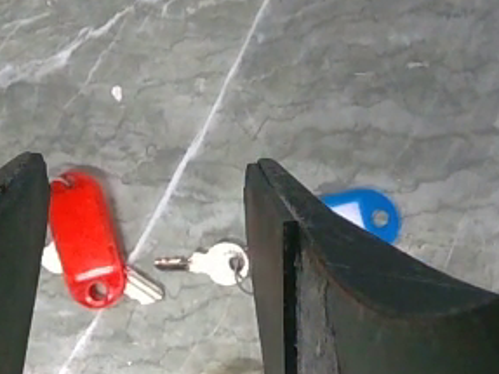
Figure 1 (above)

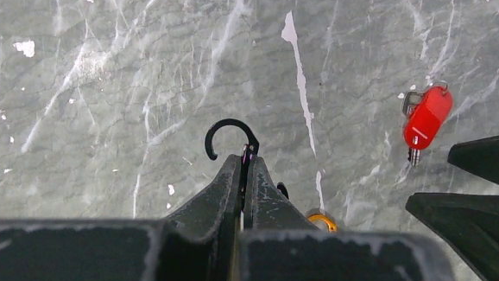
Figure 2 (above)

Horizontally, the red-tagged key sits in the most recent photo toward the right.
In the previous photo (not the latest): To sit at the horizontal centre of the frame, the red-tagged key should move right.
